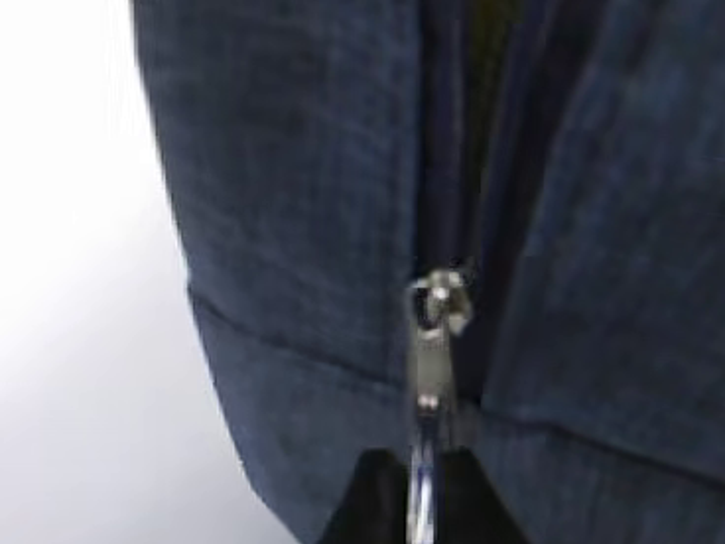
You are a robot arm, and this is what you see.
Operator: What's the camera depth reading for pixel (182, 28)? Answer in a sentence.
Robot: Relative to the camera, pixel (182, 28) sits at a depth of 10.8 cm.
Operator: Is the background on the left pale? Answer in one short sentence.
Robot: Yes, the background on the left is white to light grey.
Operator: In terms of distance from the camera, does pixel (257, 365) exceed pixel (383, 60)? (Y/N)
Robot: Y
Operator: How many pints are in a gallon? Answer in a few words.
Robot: Eight pints.
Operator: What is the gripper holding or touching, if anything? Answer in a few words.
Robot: A metal zipper pull.
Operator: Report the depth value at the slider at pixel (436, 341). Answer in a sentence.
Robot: The camera sees the slider at pixel (436, 341) at a depth of 11.5 cm.
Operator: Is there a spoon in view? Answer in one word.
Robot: No
